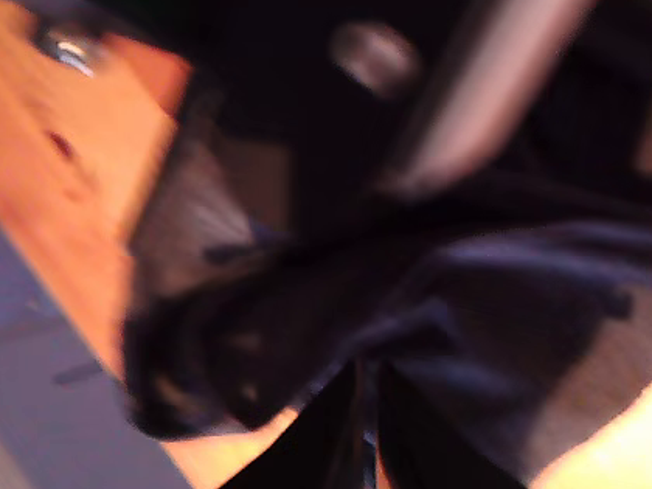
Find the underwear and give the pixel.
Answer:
[472,309]

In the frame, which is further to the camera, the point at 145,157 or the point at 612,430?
the point at 145,157

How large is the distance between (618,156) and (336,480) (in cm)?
16.9

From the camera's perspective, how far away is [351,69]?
84 mm

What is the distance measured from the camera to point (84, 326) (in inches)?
11.64

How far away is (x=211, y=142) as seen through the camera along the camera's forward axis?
0.172 metres

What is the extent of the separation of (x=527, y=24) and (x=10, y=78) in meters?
0.270

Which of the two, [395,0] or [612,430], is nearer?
[395,0]

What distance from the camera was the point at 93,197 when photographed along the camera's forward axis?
287 millimetres

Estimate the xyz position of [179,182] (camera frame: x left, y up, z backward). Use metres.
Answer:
(0.036, 0.016, -0.177)

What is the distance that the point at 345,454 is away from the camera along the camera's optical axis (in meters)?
0.098

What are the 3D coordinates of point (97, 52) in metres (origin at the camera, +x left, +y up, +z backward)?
(0.089, 0.075, -0.279)

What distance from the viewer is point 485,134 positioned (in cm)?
7.9

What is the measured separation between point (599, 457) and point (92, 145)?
0.221 metres

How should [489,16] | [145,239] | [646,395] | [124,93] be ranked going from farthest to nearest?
[124,93] > [646,395] > [145,239] > [489,16]

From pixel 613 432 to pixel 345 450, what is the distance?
6.62 inches

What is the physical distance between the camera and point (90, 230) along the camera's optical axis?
289 mm

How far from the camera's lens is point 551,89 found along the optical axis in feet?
0.740
